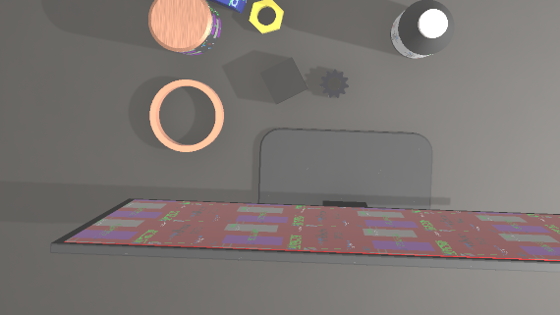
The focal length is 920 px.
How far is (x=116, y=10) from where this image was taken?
3.836 feet

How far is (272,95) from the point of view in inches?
44.30

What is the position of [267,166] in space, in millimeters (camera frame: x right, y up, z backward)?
(-16, -11, -1166)

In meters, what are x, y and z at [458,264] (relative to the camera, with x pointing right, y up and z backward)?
(0.142, -0.086, -0.730)

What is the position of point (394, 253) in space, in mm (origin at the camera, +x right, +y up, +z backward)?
(93, -78, -742)

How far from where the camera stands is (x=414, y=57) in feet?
3.670

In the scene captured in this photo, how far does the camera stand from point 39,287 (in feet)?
3.937

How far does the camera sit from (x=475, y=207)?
3.833 ft

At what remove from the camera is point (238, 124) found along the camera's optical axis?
3.849 ft

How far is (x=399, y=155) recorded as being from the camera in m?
1.158

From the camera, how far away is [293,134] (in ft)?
3.810

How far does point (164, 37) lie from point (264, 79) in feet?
0.456

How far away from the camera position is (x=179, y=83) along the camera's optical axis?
114.9 centimetres
